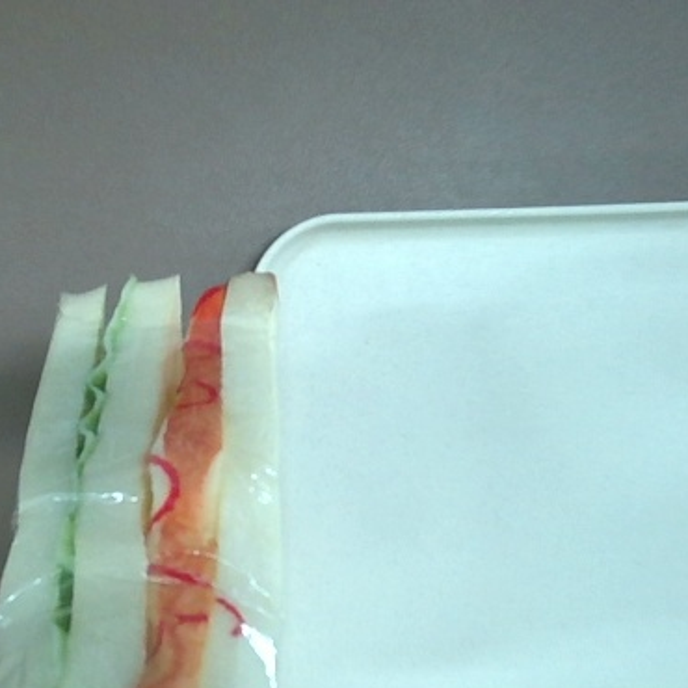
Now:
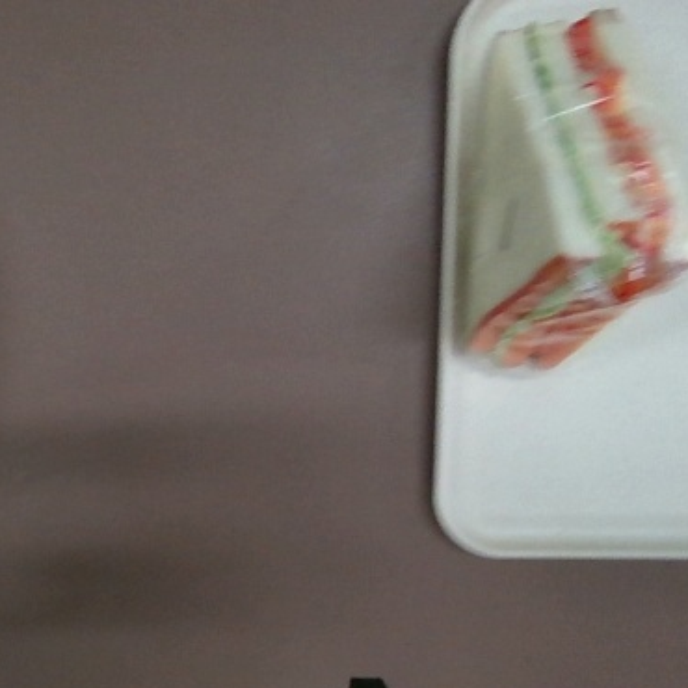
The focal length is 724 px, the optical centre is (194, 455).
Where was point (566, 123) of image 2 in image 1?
moved
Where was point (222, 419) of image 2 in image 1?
hidden
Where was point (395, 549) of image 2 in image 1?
out of view
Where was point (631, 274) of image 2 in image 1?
moved
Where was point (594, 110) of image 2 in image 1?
moved
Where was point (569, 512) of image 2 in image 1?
out of view
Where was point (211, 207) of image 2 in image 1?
out of view
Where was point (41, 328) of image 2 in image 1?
out of view
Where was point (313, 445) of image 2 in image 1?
out of view
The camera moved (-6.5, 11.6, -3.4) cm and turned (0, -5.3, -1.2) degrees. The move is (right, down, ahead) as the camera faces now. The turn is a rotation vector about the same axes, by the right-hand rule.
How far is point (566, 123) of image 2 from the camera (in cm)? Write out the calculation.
Match in image 1: it moved, so can't triangulate
Depth ≈ 26.3 cm
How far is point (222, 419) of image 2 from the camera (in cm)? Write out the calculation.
Match in image 1: hidden, so can't triangulate
Depth ≈ 37.2 cm
